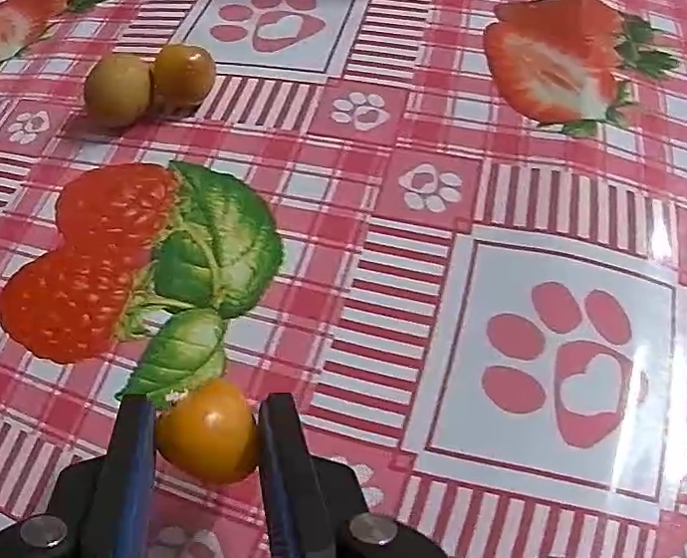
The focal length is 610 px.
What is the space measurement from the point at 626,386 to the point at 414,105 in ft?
0.38

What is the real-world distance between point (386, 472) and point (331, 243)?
0.07 m

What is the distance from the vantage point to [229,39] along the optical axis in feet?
0.77

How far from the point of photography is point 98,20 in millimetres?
252

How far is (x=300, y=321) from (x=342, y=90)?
0.09 meters

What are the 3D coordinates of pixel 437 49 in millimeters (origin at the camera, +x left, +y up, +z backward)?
(-39, 86, -222)

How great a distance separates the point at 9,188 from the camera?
20.2cm

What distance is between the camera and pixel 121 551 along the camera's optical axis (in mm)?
71

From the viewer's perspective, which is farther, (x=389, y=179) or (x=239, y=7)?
(x=239, y=7)

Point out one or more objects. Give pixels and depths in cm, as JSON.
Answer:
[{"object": "small orange kumquat", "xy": [209, 429], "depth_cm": 10.7}]

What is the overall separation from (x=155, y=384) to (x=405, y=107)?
0.12m

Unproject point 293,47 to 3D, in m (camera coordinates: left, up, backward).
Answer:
(0.017, 0.091, -0.228)

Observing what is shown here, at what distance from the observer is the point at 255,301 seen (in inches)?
6.77

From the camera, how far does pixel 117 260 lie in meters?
0.18

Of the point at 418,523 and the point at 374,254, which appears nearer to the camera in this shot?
the point at 418,523

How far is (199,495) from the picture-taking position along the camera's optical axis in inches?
5.70

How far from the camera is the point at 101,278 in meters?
0.18

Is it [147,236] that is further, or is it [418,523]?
[147,236]
